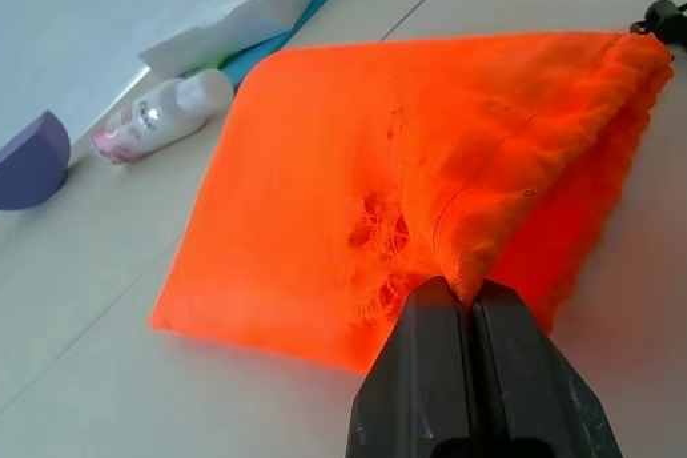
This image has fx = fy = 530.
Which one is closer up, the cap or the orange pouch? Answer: the orange pouch
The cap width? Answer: 0.026 m
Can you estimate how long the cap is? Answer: 0.038 m
